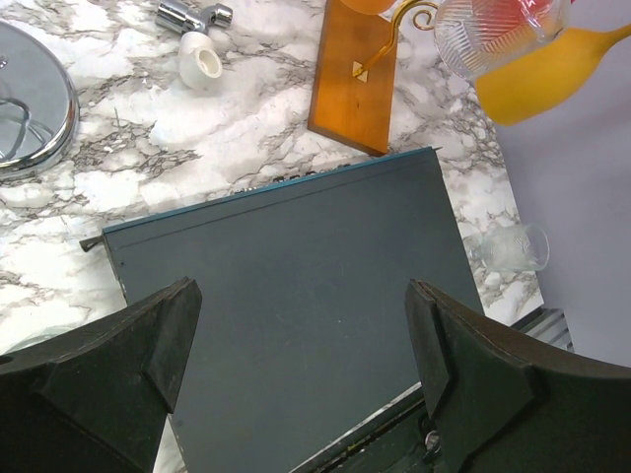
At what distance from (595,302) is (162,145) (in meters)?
0.749

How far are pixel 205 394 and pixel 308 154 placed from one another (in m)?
0.310

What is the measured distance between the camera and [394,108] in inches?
23.44

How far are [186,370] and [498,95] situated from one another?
0.399 meters

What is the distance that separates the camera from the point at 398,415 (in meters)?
0.525

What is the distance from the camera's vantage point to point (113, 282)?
1.232 ft

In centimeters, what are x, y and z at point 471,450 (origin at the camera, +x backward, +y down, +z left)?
(-8.8, 4.8, -3.5)

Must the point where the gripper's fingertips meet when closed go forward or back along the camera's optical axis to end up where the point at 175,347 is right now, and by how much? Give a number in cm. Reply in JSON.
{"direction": "back", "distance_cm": 2.5}

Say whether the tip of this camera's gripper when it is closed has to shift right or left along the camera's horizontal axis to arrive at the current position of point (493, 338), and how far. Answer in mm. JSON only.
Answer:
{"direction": "right", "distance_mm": 47}

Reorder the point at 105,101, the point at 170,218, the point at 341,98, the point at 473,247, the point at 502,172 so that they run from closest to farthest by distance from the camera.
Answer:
1. the point at 170,218
2. the point at 105,101
3. the point at 341,98
4. the point at 473,247
5. the point at 502,172

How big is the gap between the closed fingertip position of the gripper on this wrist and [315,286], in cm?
28.9

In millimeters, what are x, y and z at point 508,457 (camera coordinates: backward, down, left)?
(-73, 42, -36)

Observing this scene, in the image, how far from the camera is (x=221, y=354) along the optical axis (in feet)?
1.235

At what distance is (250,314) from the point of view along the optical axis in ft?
1.298

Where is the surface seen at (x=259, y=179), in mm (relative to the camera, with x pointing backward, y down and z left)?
(-467, -74, 71)

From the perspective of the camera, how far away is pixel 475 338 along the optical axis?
0.287 feet

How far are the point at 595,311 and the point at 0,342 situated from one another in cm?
85.5

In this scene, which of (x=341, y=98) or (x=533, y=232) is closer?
(x=341, y=98)

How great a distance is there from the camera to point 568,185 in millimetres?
671

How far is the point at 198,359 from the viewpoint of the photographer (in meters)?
0.365

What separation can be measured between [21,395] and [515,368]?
83mm

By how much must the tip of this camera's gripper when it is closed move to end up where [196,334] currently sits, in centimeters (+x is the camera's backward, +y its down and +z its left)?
(-21.7, 7.0, 10.9)

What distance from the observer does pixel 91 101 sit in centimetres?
38.5

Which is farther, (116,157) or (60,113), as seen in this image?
(116,157)

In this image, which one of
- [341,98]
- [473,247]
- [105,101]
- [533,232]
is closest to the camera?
[105,101]

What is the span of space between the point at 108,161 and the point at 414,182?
0.375 metres

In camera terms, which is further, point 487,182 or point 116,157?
point 487,182
